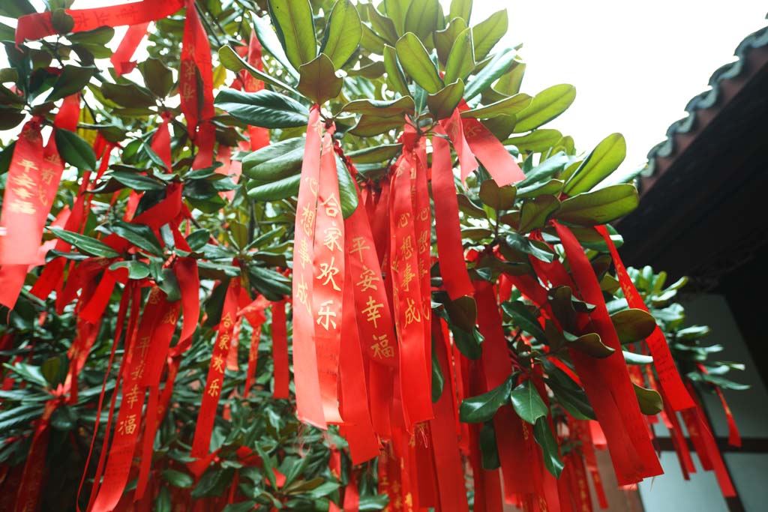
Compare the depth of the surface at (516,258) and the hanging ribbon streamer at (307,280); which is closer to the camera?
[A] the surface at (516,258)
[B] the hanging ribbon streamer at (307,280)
B
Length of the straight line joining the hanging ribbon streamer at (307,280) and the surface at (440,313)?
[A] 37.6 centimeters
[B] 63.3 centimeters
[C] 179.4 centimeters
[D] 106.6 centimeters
A
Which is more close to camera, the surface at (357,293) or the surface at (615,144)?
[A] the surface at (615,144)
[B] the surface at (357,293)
B
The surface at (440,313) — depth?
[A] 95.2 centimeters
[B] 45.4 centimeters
A
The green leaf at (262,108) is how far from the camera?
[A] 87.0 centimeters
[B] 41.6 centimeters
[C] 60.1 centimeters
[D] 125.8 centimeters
A
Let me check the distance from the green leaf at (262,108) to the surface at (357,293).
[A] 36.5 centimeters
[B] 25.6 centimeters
A
